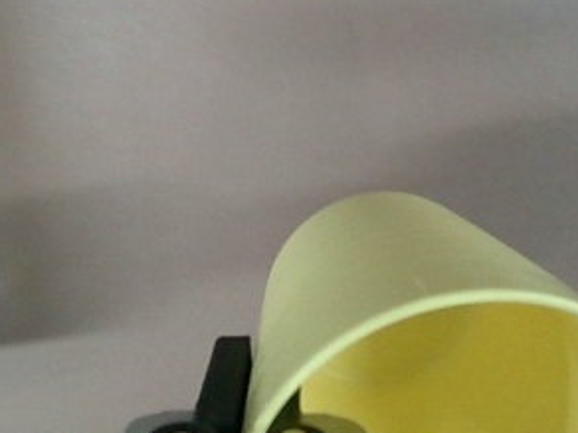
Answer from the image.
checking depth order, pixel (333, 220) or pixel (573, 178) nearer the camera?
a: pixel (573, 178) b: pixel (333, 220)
b: pixel (333, 220)
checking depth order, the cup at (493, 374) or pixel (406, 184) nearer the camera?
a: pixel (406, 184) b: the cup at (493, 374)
b: the cup at (493, 374)
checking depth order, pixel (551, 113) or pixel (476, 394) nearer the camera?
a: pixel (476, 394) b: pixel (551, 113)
a: pixel (476, 394)
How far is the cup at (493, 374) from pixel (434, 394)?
1.9cm
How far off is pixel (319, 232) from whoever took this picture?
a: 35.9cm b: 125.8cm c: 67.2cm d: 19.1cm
d: 19.1cm
